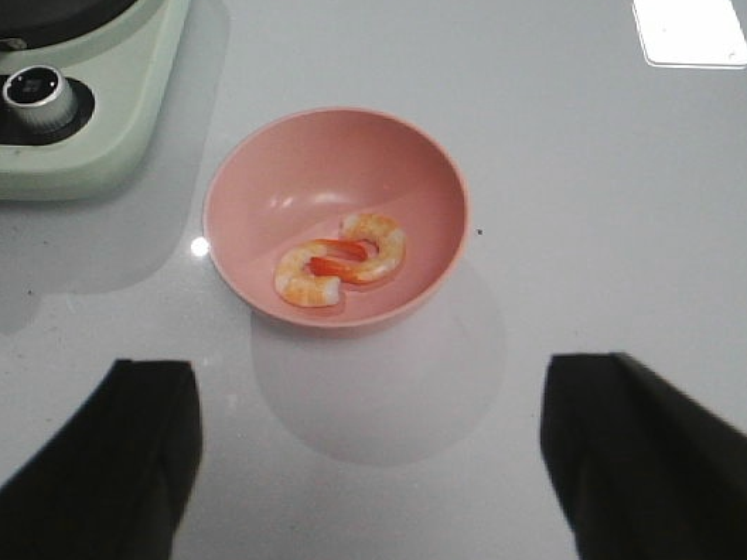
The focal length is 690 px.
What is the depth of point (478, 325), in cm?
38.3
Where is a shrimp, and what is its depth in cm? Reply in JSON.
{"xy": [381, 229], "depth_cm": 40.0}
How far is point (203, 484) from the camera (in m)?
0.34
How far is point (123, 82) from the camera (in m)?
0.40
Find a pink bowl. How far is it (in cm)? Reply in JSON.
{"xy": [319, 166], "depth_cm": 40.4}
